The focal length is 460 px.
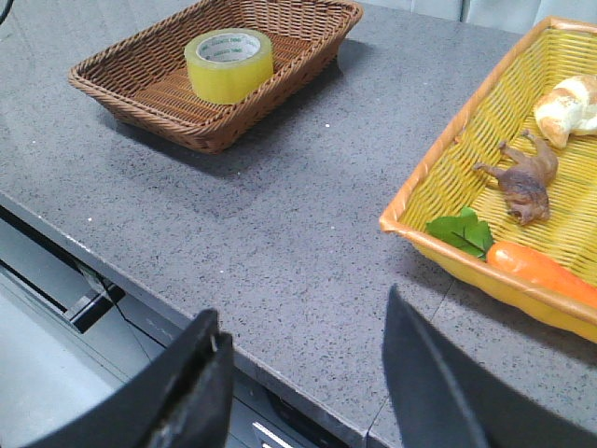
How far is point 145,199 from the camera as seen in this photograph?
49.2 cm

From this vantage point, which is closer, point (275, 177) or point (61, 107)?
point (275, 177)

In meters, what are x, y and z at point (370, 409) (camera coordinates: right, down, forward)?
(0.052, 0.137, 0.323)

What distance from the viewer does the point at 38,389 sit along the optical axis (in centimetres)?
123.2

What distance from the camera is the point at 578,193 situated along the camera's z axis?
0.445m

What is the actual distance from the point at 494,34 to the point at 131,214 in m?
0.587

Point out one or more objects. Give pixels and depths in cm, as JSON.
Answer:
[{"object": "small brown toy animal", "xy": [521, 177], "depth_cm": 41.5}]

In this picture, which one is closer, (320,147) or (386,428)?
(386,428)

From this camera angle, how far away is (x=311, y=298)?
0.391 m

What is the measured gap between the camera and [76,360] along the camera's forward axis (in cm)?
128.1

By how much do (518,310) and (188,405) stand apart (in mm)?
357

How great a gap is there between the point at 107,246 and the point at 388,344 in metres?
0.405

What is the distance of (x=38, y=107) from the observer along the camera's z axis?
638 mm

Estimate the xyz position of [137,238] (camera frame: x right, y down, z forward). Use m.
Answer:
(-0.156, 0.025, 0.454)

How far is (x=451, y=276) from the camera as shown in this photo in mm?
396

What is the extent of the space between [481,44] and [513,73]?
0.665 feet

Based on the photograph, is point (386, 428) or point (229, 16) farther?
point (229, 16)

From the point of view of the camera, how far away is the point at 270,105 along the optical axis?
55.9 cm
